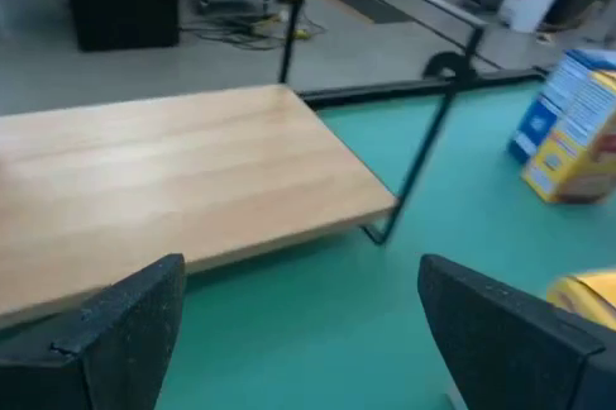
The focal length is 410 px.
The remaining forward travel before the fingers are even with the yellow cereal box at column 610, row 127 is 0.251 m.
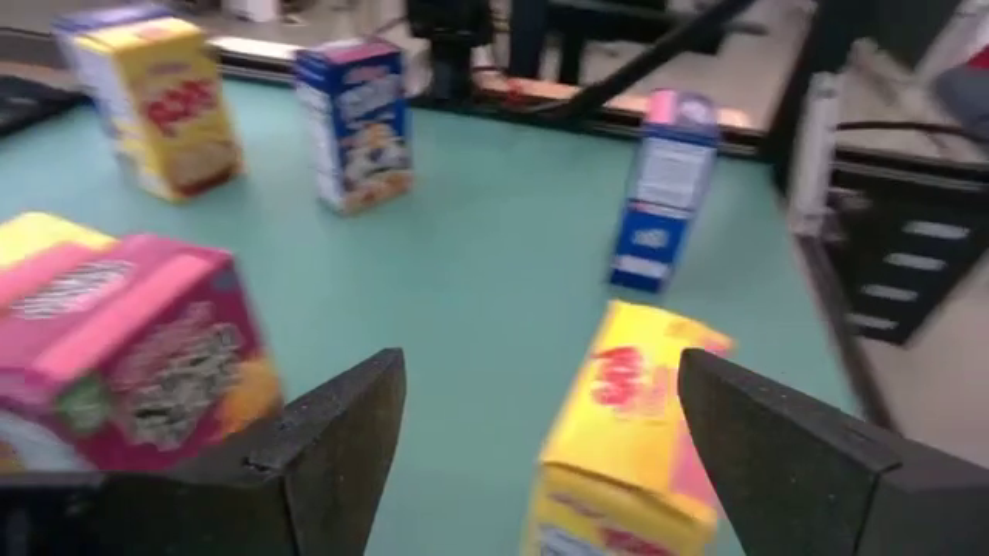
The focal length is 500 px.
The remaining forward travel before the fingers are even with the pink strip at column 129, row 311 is 0.043 m.
